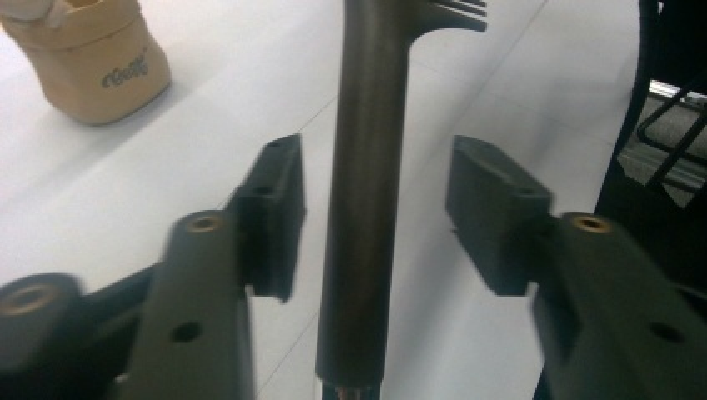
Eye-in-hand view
Prompt: Distance of the spot at [446, 232] from the lens? Answer in cm. Leave out the unit.
Response: 22.3

Prompt: how far away is the spot at [587, 100] from the camera in this shot
Answer in cm. Leave out the unit.
Response: 29.9

Prompt: Out of the spot at [431, 185] and the spot at [599, 250], which is closer in?
Response: spot at [599, 250]

Prompt: In this picture, how far from the camera is the spot at [557, 184]? Answer in cm. Leave out the unit.
Response: 24.7

Prompt: Which one is less deep in the scene, the spot at [210, 180] or the spot at [205, 75]?
Response: spot at [210, 180]

